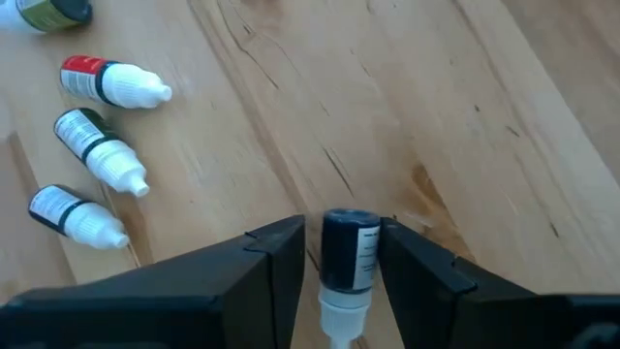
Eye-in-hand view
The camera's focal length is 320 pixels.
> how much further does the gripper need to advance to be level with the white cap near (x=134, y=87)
Approximately 1.9 cm
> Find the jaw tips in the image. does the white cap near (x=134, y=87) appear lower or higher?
Higher
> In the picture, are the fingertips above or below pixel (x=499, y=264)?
Above
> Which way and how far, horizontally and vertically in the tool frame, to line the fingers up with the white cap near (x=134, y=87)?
7.5 cm left; 4.6 cm up
